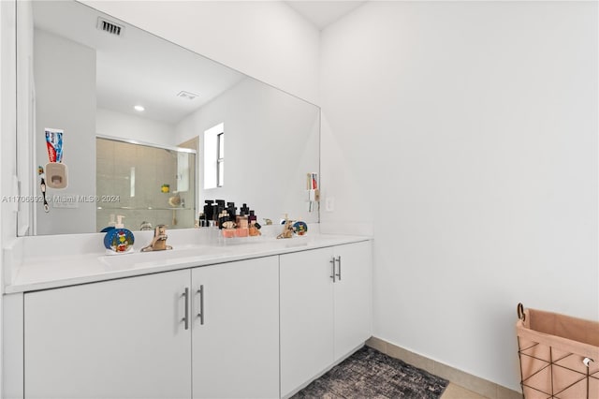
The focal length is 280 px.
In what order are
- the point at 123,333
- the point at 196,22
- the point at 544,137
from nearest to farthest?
the point at 123,333 < the point at 544,137 < the point at 196,22

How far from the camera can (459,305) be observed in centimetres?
158

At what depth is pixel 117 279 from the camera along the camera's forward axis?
2.75 ft

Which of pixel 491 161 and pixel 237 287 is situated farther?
pixel 491 161

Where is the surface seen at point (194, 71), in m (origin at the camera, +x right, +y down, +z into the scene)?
(-0.61, -0.74, 1.61)

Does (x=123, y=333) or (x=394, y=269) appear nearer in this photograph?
(x=123, y=333)

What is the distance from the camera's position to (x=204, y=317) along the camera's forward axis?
40.6 inches

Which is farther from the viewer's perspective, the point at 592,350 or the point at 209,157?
the point at 209,157

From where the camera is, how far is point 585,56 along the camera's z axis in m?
1.25

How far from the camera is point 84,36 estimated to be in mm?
1241

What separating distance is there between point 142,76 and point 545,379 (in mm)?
2283

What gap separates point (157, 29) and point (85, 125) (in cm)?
63

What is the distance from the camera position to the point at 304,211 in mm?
2258

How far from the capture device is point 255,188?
1919 millimetres

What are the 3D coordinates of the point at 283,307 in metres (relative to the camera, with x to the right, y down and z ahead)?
(-0.08, 0.52, 1.32)

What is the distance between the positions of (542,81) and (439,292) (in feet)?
4.02

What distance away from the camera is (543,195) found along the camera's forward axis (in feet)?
4.39

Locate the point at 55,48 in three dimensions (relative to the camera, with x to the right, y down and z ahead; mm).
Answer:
(-1023, -634, 1161)

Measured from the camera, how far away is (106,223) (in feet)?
4.19

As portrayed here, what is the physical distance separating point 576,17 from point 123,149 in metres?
2.20

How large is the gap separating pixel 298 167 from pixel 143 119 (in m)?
1.15

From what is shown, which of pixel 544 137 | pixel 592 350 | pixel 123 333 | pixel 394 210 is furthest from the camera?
pixel 394 210

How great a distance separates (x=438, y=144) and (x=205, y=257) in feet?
4.83
